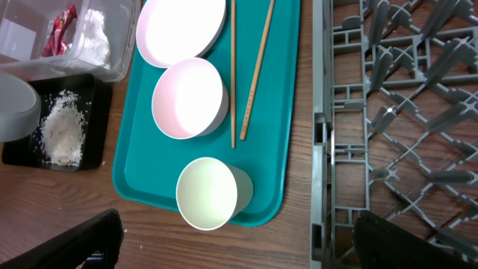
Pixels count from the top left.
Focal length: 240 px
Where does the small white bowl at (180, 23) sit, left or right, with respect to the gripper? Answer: Left
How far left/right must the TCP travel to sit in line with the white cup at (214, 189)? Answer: 27 mm left
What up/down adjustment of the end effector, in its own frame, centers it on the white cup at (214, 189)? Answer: 106 mm down
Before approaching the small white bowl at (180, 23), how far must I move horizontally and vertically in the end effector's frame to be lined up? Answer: 105 mm left and 71 mm up
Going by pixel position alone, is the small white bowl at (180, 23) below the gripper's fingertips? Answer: No
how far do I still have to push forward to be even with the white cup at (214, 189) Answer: 159 mm
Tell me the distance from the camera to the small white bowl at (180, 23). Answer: 433 mm
